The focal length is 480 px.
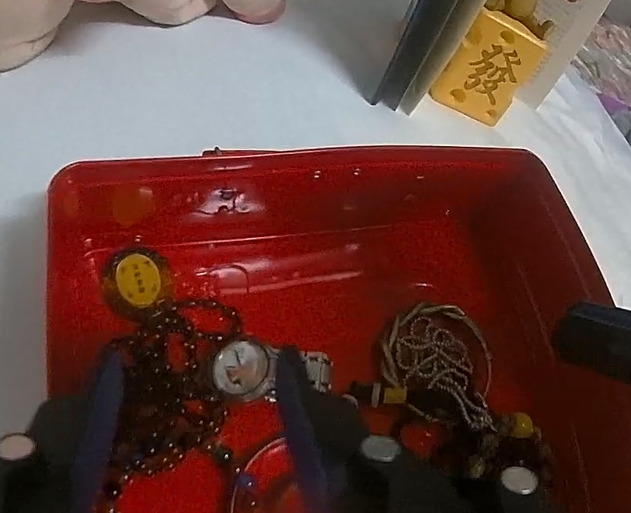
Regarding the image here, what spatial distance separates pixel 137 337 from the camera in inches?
7.85

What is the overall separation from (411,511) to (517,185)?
0.761ft

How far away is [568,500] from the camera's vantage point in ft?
0.73

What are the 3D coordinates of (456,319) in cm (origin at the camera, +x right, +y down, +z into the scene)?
(8.0, 3.5, 25.9)

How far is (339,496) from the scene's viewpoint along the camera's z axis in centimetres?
7.8

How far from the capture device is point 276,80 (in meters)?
0.32

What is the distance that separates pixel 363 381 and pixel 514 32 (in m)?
0.27

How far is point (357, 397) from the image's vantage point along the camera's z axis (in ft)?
0.71

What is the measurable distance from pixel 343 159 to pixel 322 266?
0.206ft

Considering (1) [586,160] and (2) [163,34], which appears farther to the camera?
(1) [586,160]

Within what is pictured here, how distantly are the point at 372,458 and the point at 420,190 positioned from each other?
189 millimetres

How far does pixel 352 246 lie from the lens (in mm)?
263

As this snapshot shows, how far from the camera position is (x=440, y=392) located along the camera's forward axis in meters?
0.22

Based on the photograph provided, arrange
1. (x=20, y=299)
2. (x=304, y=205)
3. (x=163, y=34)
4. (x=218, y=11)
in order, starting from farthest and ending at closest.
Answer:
(x=218, y=11)
(x=163, y=34)
(x=304, y=205)
(x=20, y=299)

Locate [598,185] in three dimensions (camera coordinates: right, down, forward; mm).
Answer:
(275, -63, 393)

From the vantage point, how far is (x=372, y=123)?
325mm

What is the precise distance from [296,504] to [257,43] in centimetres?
30.8

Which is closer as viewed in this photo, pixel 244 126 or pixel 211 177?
pixel 211 177

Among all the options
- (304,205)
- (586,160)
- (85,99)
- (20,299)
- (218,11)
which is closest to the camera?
(20,299)

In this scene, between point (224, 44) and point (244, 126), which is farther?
point (224, 44)

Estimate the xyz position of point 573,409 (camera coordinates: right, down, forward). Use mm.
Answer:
(150, 83, 231)

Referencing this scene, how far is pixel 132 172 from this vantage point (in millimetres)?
173

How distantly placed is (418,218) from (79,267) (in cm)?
18.9
